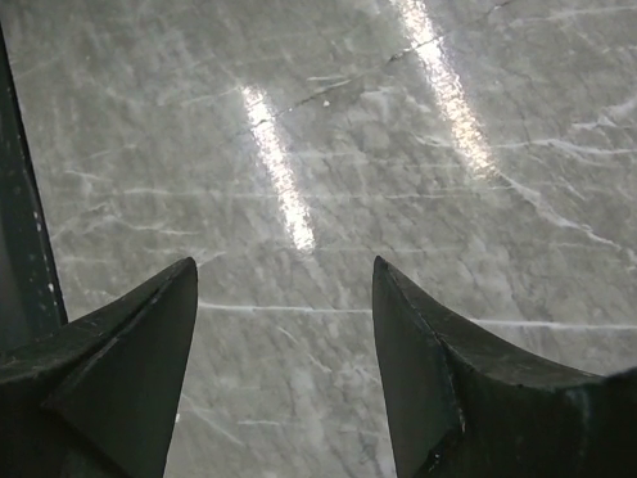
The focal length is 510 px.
What's the range from the camera to the surface at (76, 50)? 41.2 cm
What is the distance between the camera and the surface at (80, 177)? 40.2 cm
Looking at this photo, what's the depth of the surface at (528, 239)? 30.0 cm
